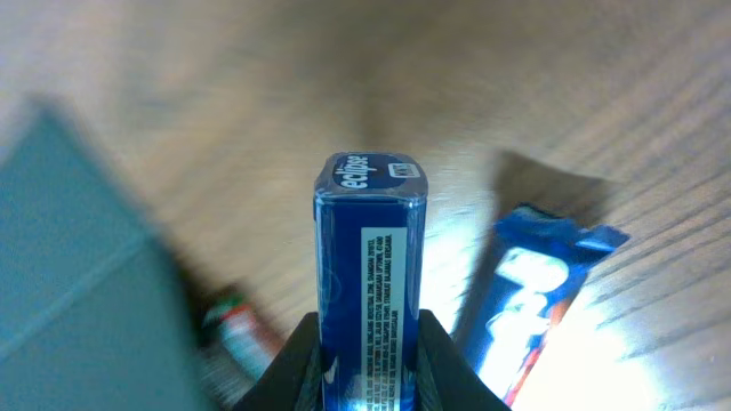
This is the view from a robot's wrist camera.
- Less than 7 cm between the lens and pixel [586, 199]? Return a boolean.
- false
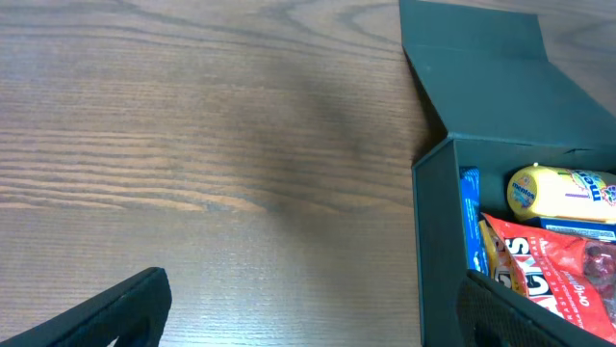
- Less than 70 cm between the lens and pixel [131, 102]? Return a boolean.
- true
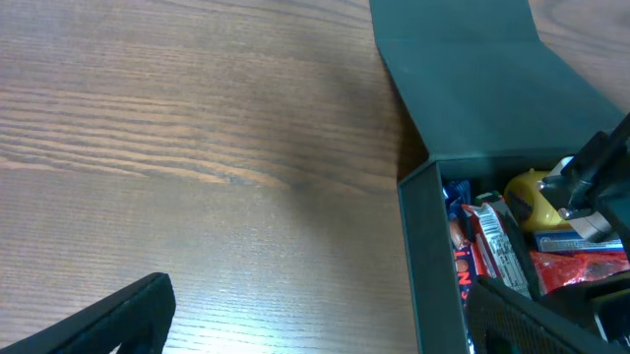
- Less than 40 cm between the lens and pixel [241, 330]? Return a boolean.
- true
